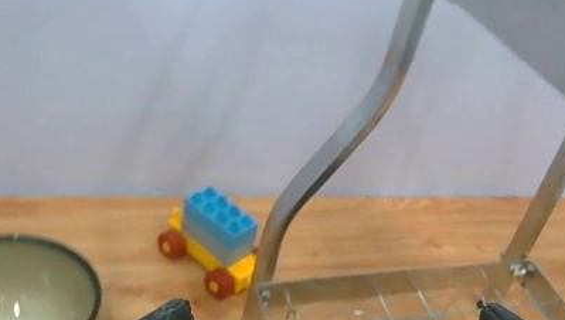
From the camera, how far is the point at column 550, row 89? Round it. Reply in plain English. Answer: From where the picture was taken, the point at column 550, row 89 is about 28 inches away.
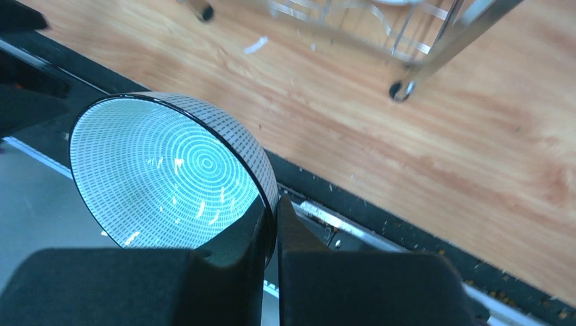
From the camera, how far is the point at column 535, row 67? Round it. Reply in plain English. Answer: From where the picture was taken, the point at column 535, row 67 is about 13 inches away.
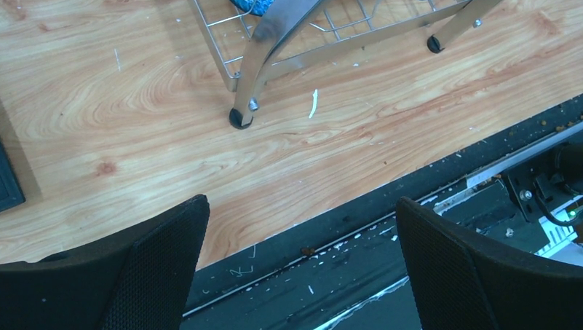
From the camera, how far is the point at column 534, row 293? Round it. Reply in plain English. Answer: From where the picture was taken, the point at column 534, row 293 is about 2 inches away.
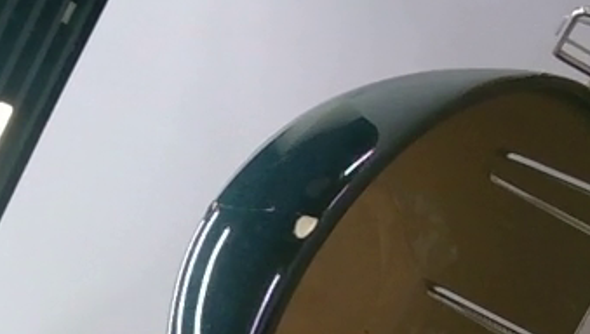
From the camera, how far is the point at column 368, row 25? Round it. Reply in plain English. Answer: From where the picture was taken, the point at column 368, row 25 is about 38 inches away.
